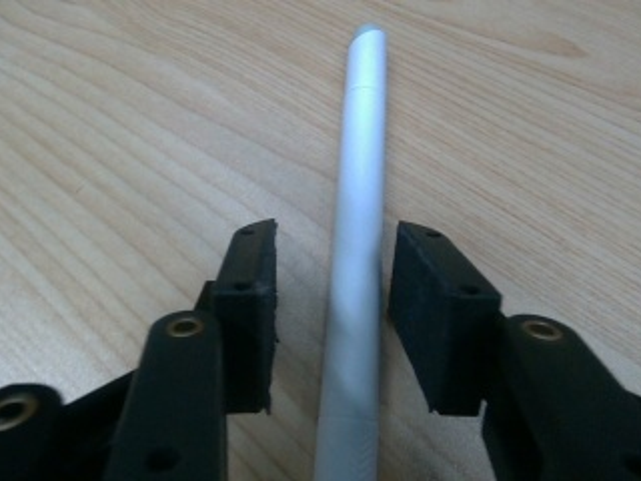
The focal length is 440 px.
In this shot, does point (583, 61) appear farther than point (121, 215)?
Yes

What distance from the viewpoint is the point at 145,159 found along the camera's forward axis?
128 millimetres

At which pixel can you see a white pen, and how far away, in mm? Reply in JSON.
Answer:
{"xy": [357, 201], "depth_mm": 111}

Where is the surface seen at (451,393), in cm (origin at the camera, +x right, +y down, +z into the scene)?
(2.2, 2.6, 7.4)

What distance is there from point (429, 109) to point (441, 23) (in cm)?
4.2

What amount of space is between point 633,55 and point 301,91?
11.7 centimetres

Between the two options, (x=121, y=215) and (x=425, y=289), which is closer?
(x=425, y=289)

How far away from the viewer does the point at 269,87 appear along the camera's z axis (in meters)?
0.143

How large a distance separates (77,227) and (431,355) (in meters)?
0.099

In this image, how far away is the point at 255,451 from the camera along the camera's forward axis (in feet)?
0.316

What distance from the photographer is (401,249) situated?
9.0cm

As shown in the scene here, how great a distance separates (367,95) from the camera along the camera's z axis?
13.3 cm

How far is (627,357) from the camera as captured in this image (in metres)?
0.112

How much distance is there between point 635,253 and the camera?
0.408 ft

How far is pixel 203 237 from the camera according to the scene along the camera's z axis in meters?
0.118

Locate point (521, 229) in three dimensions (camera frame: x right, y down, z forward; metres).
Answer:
(0.056, -0.003, 0.125)

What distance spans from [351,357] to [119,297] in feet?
0.207

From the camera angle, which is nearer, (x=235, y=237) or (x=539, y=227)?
(x=235, y=237)
